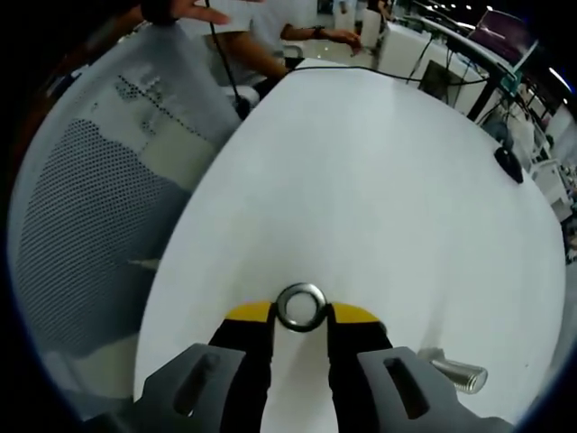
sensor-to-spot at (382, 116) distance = 8.0 inches
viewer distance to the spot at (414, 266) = 5.1 inches
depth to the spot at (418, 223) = 5.7 inches
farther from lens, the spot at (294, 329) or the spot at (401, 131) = the spot at (401, 131)
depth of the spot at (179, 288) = 5.0 inches
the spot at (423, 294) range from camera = 4.8 inches
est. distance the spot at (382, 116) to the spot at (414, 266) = 7.3 inches
